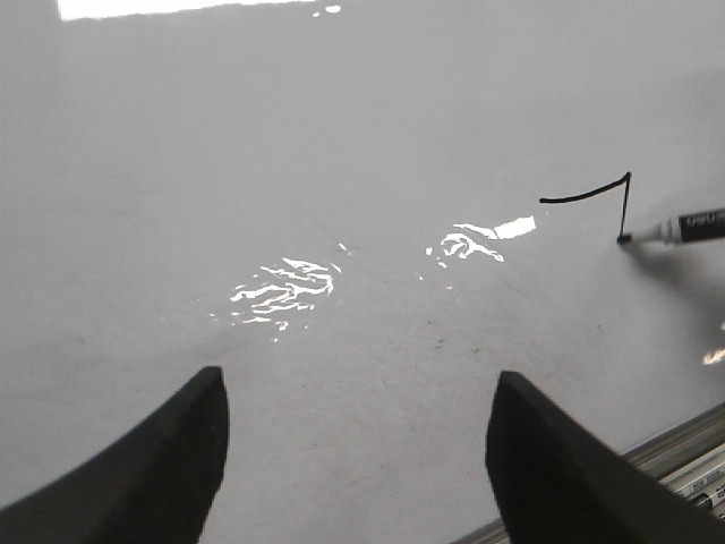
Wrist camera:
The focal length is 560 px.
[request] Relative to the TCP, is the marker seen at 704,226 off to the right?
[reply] Yes
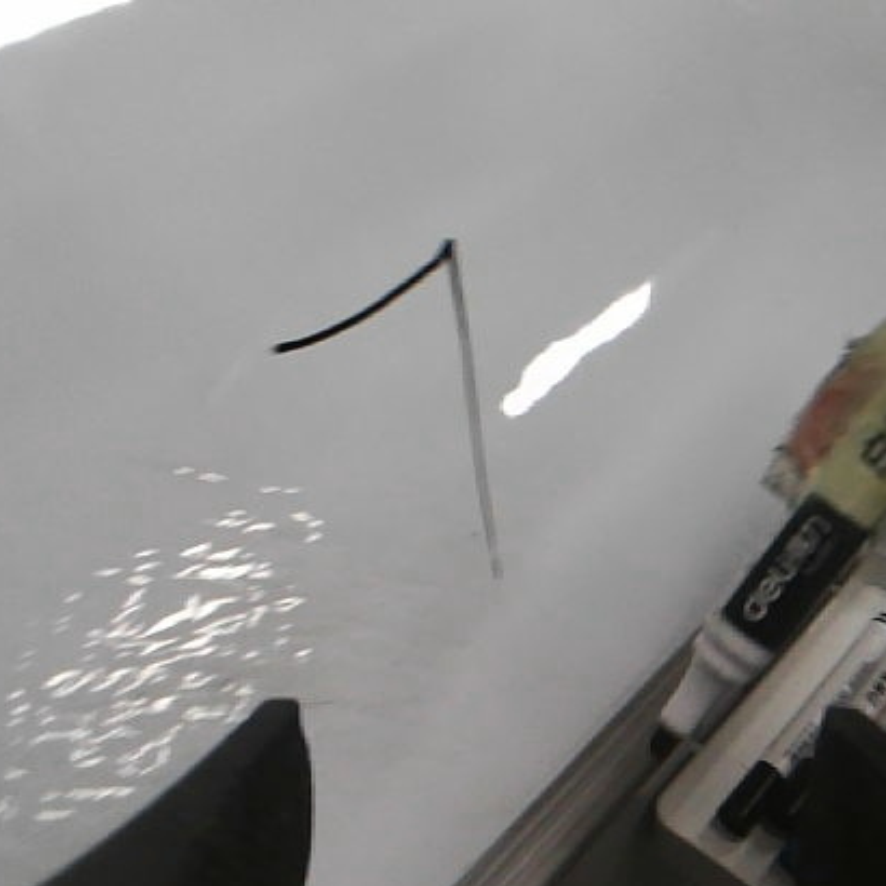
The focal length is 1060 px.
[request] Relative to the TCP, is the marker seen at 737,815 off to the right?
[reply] Yes
